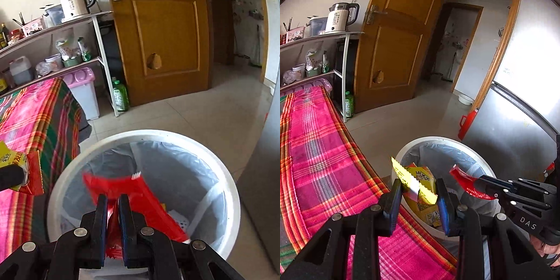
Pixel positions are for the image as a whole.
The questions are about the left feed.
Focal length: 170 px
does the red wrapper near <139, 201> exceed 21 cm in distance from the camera no
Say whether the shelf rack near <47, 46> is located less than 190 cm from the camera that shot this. yes
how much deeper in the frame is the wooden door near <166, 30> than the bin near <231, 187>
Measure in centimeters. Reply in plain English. Subtracting the depth of the bin near <231, 187> from that of the wooden door near <166, 30> gives 80.2 cm.
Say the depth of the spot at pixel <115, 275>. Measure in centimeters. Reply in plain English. In this image, the depth of the spot at pixel <115, 275> is roughly 15.1 cm.
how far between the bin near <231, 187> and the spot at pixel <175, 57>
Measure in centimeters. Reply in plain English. The vector from the bin near <231, 187> to the spot at pixel <175, 57> has a length of 118.6 cm.
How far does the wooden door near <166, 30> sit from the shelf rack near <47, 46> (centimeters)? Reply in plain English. The direct distance between the shelf rack near <47, 46> and the wooden door near <166, 30> works out to 92.0 cm.
